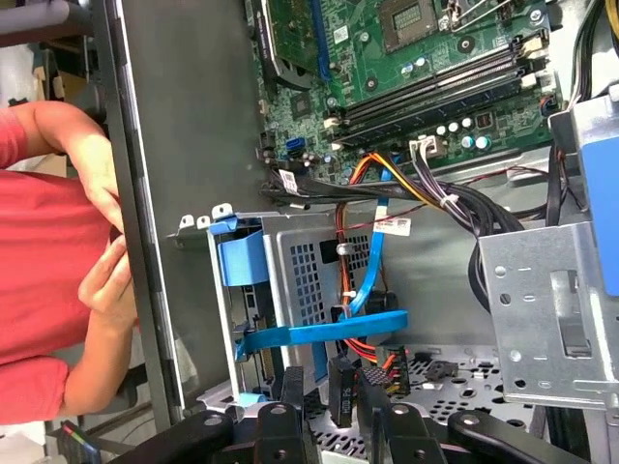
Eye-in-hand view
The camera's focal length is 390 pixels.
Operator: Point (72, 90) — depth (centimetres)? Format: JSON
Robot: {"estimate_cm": 193.2}
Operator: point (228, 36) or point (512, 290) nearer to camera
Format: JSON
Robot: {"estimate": "point (512, 290)"}
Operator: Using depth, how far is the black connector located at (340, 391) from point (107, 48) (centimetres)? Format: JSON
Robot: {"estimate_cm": 25.9}
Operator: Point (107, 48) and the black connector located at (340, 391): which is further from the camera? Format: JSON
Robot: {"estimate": "point (107, 48)"}
